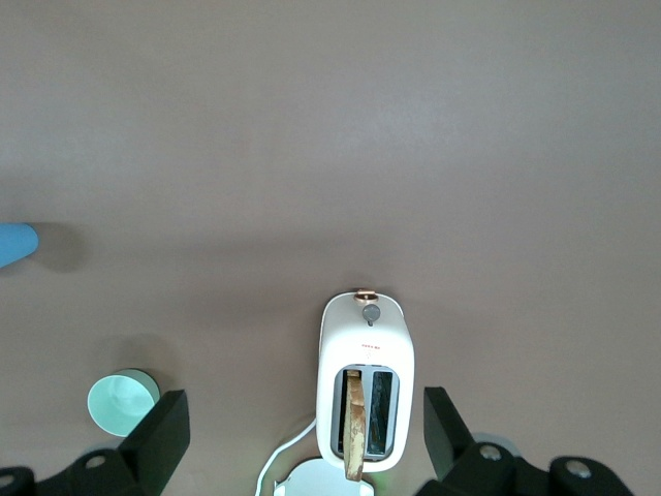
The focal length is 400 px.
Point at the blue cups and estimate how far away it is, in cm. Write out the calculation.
Pixel: (16, 243)
Endpoints: (19, 223), (19, 259)
Size in the image = 259 - 223 = 36 px
Actual size ≈ 6.0 cm
Distance from the camera = focal length × actual size / size in the image = 400 × 6.0 / 36 = 66.7 cm
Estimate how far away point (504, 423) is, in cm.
72.0
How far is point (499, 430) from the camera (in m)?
0.724
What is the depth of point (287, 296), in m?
0.687
